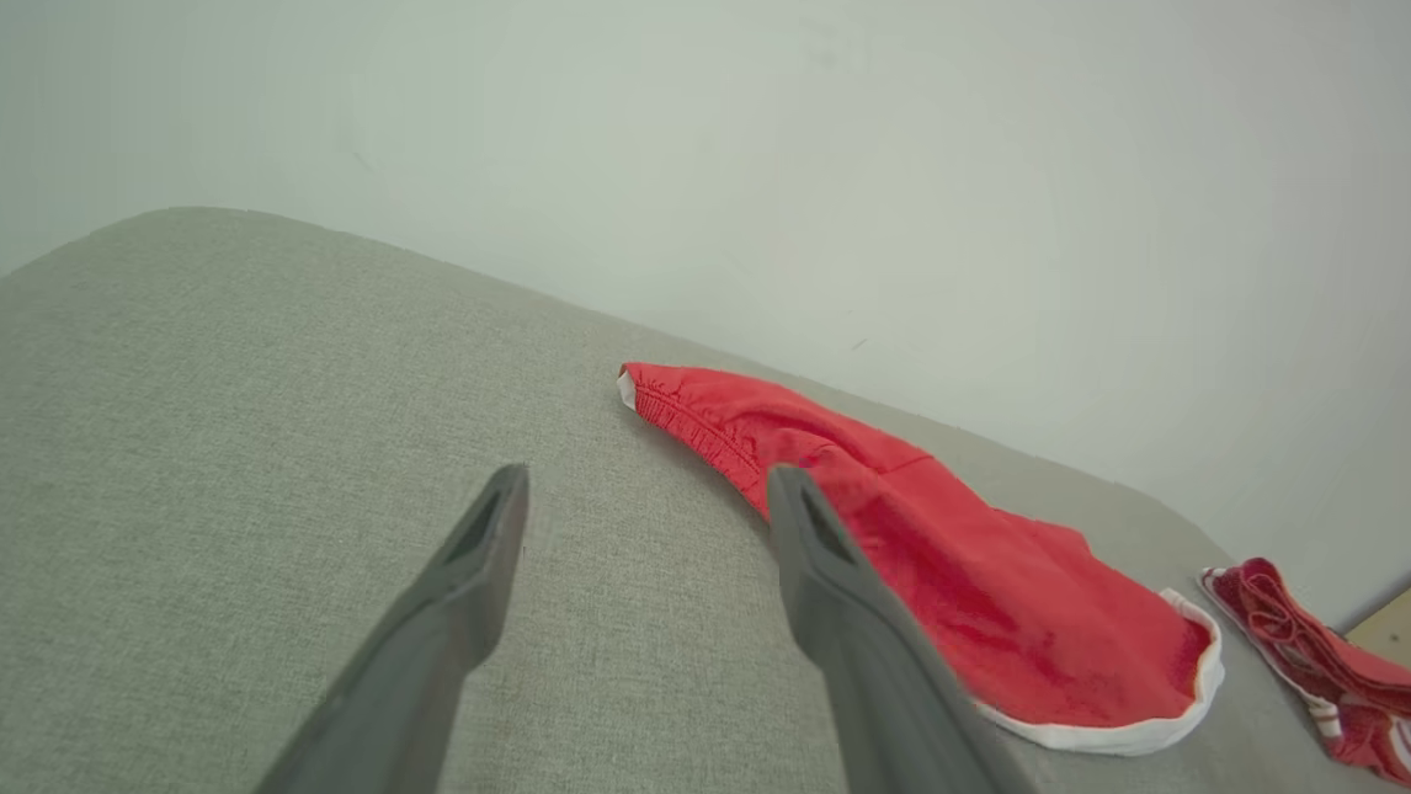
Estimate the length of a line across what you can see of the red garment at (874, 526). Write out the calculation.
Physical span ≈ 32.5 cm
Edge pixels: (624, 371), (1194, 724)
Span in pixels = √((1194 - 624)² + (724 - 371)²) = 670 px
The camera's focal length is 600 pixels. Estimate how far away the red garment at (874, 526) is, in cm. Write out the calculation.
Distance from the camera = focal length · physical span / span in pixels = 600 · 32.5 / 670 = 29.1 cm
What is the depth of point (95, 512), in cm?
20.1
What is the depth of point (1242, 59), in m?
0.547
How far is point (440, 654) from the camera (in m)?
0.072
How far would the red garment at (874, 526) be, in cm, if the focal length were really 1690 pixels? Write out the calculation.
Distance from the camera = focal length · physical span / span in pixels = 1690 · 32.5 / 670 = 82.0 cm
